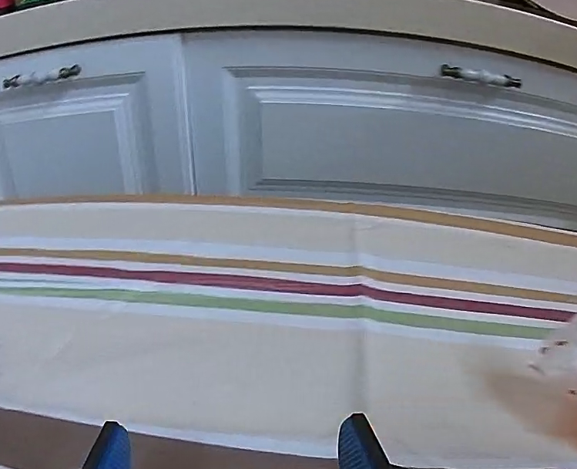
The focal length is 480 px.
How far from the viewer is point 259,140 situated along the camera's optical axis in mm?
651

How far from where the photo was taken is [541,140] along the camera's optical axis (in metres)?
0.633

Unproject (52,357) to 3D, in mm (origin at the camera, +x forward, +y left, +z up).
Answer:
(213, 120, -60)

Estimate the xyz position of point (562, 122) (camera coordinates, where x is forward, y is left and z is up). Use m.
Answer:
(0.617, -0.416, 0.184)

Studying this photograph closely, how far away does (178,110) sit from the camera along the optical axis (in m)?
0.615

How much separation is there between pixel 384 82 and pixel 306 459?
53.6 cm

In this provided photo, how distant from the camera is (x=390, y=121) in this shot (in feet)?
2.067

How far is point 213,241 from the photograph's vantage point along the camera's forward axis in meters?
0.318

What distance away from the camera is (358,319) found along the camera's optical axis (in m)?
0.252

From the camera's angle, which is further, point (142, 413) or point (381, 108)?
point (381, 108)

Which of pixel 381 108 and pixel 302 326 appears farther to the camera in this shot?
pixel 381 108

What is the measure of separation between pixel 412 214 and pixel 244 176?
353 mm

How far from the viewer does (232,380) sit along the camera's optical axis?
208 mm

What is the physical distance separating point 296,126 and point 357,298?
16.29 inches

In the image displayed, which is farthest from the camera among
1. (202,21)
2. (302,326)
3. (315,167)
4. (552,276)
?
(315,167)

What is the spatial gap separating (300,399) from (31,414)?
12.5cm

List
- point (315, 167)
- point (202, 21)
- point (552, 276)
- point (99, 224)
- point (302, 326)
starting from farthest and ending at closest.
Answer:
point (315, 167), point (202, 21), point (99, 224), point (552, 276), point (302, 326)

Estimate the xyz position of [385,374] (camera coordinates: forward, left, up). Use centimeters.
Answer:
(21.6, -4.8, -6.5)

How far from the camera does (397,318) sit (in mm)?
255

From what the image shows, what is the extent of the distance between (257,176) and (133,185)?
181 mm

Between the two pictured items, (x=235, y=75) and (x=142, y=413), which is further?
(x=235, y=75)

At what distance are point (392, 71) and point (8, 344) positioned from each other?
548mm

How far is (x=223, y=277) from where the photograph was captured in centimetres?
28.1
